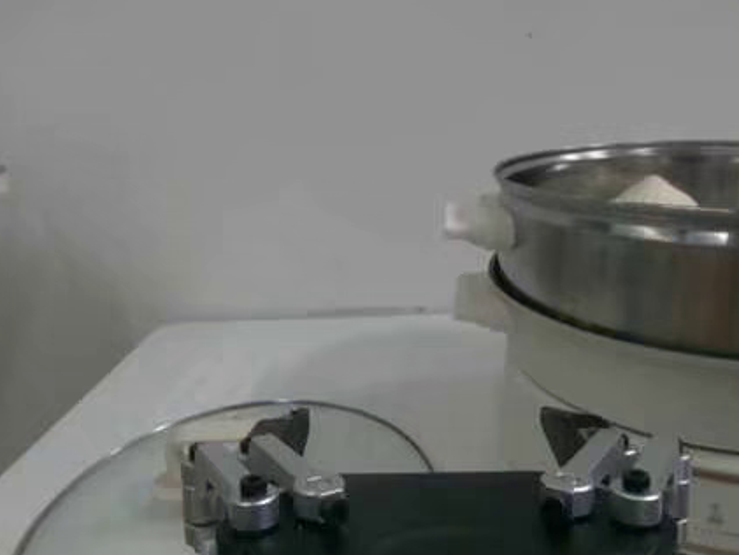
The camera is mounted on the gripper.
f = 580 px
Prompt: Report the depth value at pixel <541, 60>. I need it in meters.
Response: 0.641 m

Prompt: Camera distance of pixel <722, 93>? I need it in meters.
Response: 0.639 m

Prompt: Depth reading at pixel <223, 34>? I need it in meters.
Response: 0.651 m

